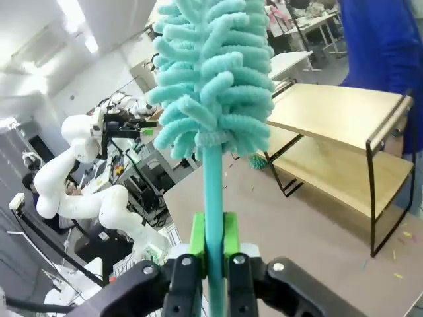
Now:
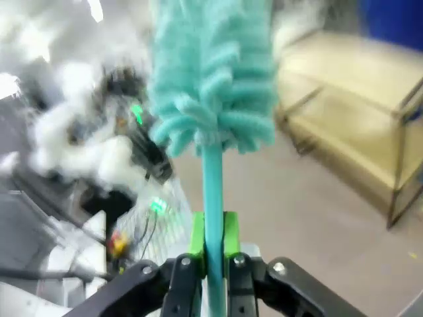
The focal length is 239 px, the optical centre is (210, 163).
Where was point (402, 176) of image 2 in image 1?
[378, 205]
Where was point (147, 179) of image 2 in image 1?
[143, 225]
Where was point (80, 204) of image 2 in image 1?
[75, 251]
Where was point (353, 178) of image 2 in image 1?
[337, 214]
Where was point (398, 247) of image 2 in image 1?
[384, 271]
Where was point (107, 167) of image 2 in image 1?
[105, 214]
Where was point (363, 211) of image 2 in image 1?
[348, 243]
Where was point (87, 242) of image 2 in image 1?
[85, 285]
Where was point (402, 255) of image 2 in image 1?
[389, 277]
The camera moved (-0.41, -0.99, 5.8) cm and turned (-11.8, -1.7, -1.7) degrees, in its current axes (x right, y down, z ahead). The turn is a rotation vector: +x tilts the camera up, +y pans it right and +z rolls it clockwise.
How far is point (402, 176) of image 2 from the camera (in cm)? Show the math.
In image 1: (378, 205)
Lens distortion: too large to triangulate
Estimated depth ≈ 36.1 cm
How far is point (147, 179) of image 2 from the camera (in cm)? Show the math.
In image 1: (143, 225)
Lens distortion: small
Without the rotation = (143, 225) rotated by (11.8, 1.7, 1.7) degrees = (151, 172)
Shift in y = 172 - 179 = -7 px, too small to triangulate
Estimated depth ≈ 107.6 cm
